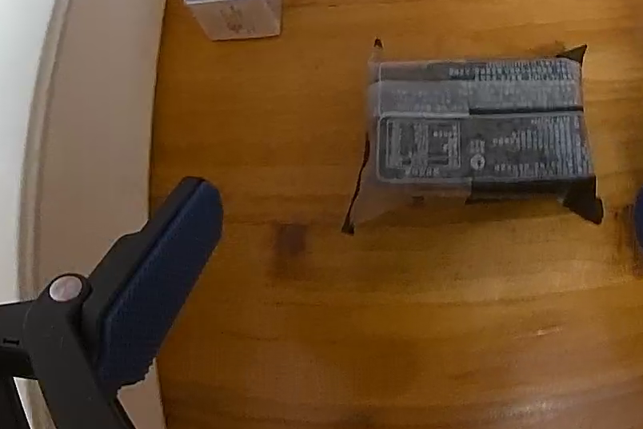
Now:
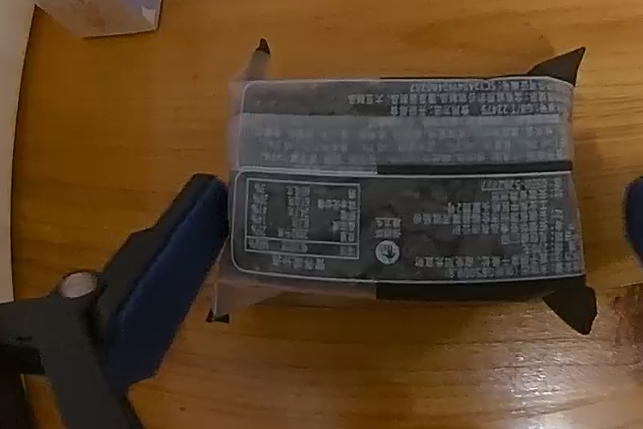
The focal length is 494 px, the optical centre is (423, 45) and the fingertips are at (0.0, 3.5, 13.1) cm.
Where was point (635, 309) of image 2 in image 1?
[627, 221]
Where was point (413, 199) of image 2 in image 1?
[492, 129]
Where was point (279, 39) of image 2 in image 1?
[387, 38]
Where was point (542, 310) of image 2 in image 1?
[566, 220]
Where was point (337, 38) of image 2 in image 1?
[420, 41]
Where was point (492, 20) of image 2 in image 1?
[525, 28]
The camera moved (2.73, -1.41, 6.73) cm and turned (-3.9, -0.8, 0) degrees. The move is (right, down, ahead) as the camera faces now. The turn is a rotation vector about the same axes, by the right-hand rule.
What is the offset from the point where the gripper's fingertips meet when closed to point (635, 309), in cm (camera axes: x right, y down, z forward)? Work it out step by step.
Match in image 1: (627, 221)
Lens distortion: too large to triangulate
Depth by eye: about 11.4 cm
Right of the camera: about 5.9 cm
Down from the camera: about 7.3 cm
From the fingertips = (right, down, depth) - fingertips = (5.9, 7.3, 11.4) - (0.0, 3.5, 13.1) = (5.9, 3.8, -1.7) cm
Between the fingers? no
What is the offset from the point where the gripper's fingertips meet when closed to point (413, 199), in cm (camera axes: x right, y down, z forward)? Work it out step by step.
Match in image 1: (492, 129)
Lens distortion: small
Without the rotation = (492, 129) rotated by (3.9, 0.8, 0) degrees = (498, 95)
Shift in y = 95 - 199 = -104 px
Pixels from centre = 95 - 45 = 50 px
Depth = (focal length * move down - pixels from centre * move ahead) / shift = (494 * (-1.41) - 50 * 6.73) / (-104) = (-696.54 - 336.5) / (-104) = -1033.04 / (-104) = 9.9 cm
Right of the camera = (x - centre x) * depth / focal length = (413 - 423) * 9.9 / 494 = -0.2 cm
Down from the camera = (y - centre y) * depth / focal length = (199 - 45) * 9.9 / 494 = 3.1 cm
From the fingertips = (right, down, depth) - fingertips = (-0.2, 3.1, 9.9) - (0.0, 3.5, 13.1) = (-0.2, -0.4, -3.2) cm
Between the fingers? maybe
